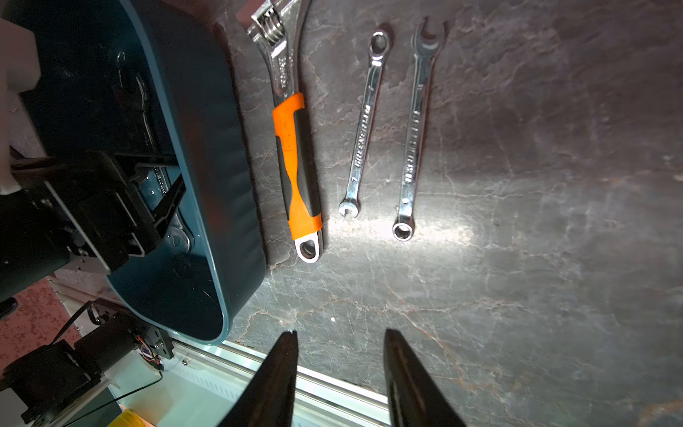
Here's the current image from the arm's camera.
**Determine the distance from the spot at pixel x=338, y=135 to the orange-handled adjustable wrench located at x=295, y=166. I need it in inches. Number only.**
1.4

**camera to the spot at pixel x=485, y=101 distance pls
I need it in inches. Number only.**
5.0

**Tell me how far into the scene the orange-handled adjustable wrench located at x=295, y=166 sits, measured from the camera. I need it in inches. Number only.**
6.7

**does the camera sit more than 3.4 in from the spot at pixel x=557, y=43**
Yes.

**Along the viewing direction, how far away is the spot at pixel x=620, y=173 (inches)? Number only.**
4.6

**What depth would a depth sensor at the camera report for the spot at pixel x=81, y=93 (inches)? Number only.**
8.3

